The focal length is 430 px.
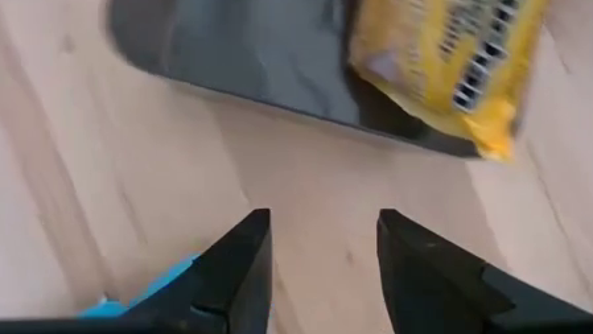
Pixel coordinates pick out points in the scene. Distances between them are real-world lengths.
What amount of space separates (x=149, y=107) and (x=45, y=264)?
112 mm

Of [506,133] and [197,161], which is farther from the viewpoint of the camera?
[197,161]

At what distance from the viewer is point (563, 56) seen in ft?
0.96

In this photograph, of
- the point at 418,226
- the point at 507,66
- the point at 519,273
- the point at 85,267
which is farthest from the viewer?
the point at 519,273

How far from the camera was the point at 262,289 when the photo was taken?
0.08m

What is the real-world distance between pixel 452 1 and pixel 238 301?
0.584 feet

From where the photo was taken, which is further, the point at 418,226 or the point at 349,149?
the point at 349,149

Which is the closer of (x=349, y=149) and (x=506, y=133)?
(x=506, y=133)

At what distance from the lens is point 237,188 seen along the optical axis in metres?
0.27

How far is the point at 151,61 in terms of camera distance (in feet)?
0.86

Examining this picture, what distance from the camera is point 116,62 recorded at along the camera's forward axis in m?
0.26

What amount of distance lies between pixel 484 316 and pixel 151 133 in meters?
0.23

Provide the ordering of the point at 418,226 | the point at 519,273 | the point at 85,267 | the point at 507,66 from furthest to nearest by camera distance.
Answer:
the point at 519,273 → the point at 85,267 → the point at 507,66 → the point at 418,226

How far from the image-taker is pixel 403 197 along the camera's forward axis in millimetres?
279

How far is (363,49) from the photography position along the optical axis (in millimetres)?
245

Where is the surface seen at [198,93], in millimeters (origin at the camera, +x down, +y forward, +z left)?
(-46, 265, 61)

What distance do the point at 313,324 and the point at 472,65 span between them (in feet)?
0.59

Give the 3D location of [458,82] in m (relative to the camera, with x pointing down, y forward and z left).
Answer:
(-0.038, 0.192, -0.073)

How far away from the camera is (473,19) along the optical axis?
0.602 feet

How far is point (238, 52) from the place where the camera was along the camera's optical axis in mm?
267

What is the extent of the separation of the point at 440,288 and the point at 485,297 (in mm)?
10

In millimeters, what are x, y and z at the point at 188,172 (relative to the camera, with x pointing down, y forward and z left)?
(3, 263, 67)

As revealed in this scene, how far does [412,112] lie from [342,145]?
58 mm
